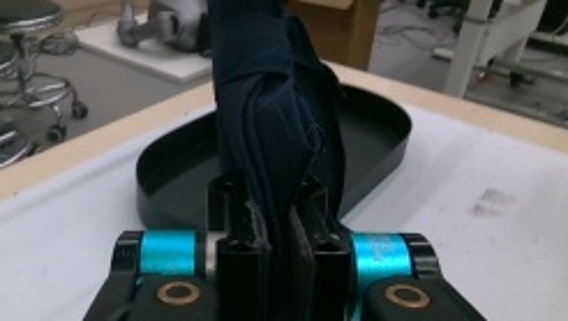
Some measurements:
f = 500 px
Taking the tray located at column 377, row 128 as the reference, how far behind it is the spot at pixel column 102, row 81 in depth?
approx. 167 centimeters
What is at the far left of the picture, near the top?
Stools with shiny metal bases
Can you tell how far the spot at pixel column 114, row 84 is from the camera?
approx. 220 centimeters
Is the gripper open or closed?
The gripper is closed on some dark cloth.
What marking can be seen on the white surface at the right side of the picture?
A faint greyish smudge
